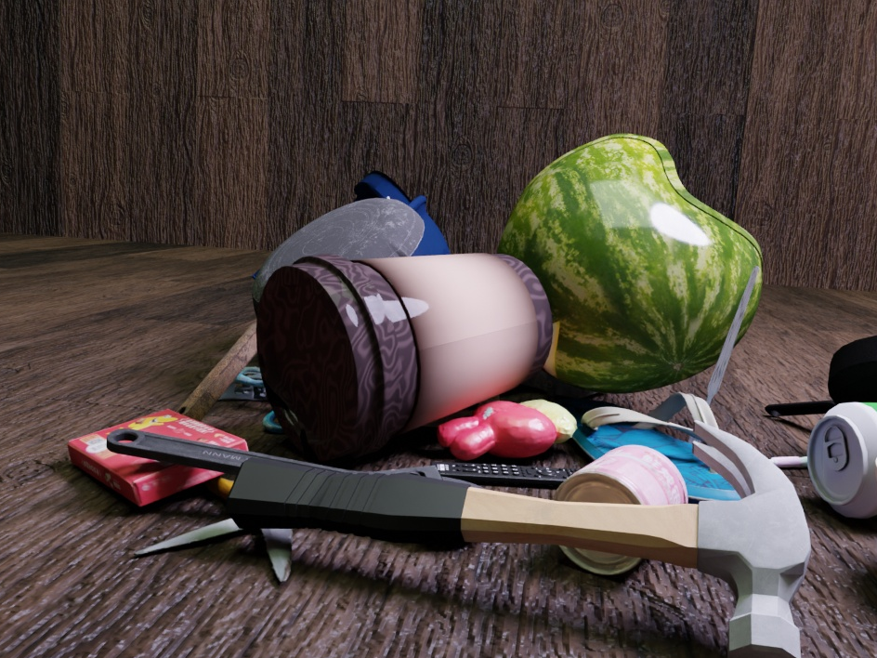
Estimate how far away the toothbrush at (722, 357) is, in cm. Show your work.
Edges: (753, 267), (708, 425)
Real size across the line of sight ≈ 14.9 cm
Size in the image = sqrt((753 - 708)^2 + (425 - 267)^2) = 164 px
Focal length ≈ 850 px
Distance from the camera = focal length * real size / size in the image = 850 * 14.9 / 164 = 77.2 cm
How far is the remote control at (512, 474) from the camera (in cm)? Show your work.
Edges: (434, 465), (572, 474)
Real size across the line of sight ≈ 11.2 cm
Size in the image = sqrt((572 - 434)^2 + (474 - 465)^2) = 138 px
Distance from the camera = focal length * real size / size in the image = 850 * 11.2 / 138 = 69.0 cm
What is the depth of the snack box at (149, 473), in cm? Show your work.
Edges: (68, 443), (247, 450)
Real size across the line of sight ≈ 13.6 cm
Size in the image = sqrt((247 - 68)^2 + (450 - 443)^2) = 179 px
Distance from the camera = focal length * real size / size in the image = 850 * 13.6 / 179 = 64.6 cm
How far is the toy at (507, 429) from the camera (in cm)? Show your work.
Edges: (437, 432), (576, 426)
Real size across the line of sight ≈ 12.4 cm
Size in the image = sqrt((576 - 437)^2 + (432 - 426)^2) = 139 px
Distance from the camera = focal length * real size / size in the image = 850 * 12.4 / 139 = 75.8 cm
